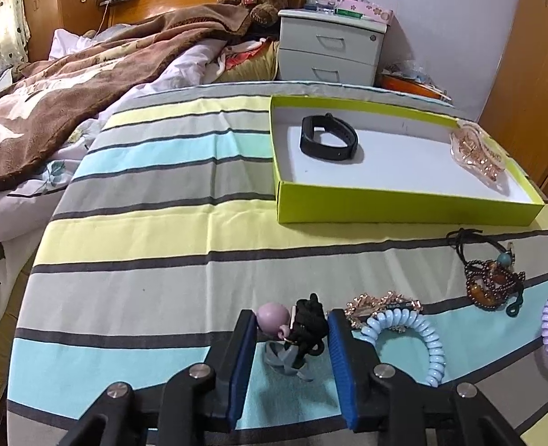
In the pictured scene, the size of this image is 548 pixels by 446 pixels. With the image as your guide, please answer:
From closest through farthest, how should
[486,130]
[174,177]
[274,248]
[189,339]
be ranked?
1. [189,339]
2. [274,248]
3. [174,177]
4. [486,130]

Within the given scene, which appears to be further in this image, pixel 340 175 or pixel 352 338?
pixel 340 175

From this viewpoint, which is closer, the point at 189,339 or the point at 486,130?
the point at 189,339

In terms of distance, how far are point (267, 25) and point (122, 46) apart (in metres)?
0.59

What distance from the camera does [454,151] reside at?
265 millimetres

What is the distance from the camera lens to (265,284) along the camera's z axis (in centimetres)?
15.6

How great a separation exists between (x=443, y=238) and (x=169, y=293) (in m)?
0.20

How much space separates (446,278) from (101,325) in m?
0.22

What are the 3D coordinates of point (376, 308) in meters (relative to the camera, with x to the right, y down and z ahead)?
(0.058, 0.048, 0.145)

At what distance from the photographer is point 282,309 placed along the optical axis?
0.396 ft

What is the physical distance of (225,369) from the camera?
0.07 metres

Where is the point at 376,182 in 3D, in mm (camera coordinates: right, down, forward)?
(85, -35, 222)

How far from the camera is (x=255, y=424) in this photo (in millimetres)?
103

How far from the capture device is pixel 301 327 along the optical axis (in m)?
0.11

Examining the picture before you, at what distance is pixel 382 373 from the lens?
69mm

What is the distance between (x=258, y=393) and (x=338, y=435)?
4.4 centimetres

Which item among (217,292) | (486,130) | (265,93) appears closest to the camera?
(217,292)

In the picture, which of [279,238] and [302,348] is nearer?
[302,348]

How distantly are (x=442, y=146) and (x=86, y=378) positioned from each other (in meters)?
0.40

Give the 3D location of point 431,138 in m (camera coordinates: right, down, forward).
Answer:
(0.192, -0.108, 0.296)

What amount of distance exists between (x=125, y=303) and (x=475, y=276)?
0.758 ft

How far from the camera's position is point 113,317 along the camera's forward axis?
0.14 meters

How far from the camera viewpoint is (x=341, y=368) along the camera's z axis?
8.0 centimetres
